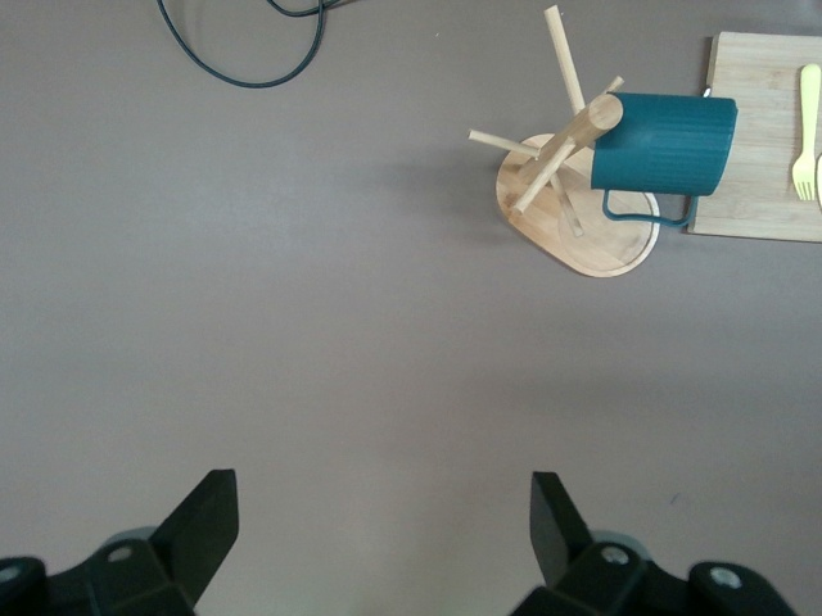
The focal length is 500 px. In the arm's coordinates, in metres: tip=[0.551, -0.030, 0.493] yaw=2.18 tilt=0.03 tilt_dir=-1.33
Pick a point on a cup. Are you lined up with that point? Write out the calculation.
Cup: pixel (667, 143)
Where the gripper would land: (420, 331)
Offset right in the picture ≈ 0.200 m
Offset up in the picture ≈ 0.173 m
Picture right, in the arm's axes = (cos(yaw), sin(yaw)) = (cos(2.18), sin(2.18)) = (-0.572, 0.820)
Picture up, in the arm's axes = (-sin(yaw), cos(yaw)) = (-0.820, -0.572)
Move = offset right × picture right + offset up × picture up = 0.200 × (-0.572, 0.820) + 0.173 × (-0.820, -0.572) = (-0.256, 0.065) m
New position = tip + move = (0.551, -0.030) + (-0.256, 0.065) = (0.295, 0.035) m
Distance to move = √((-0.256)² + 0.065²) = 0.264 m
Lined up (within 0.02 m)? 0.264 ≥ 0.02, so no
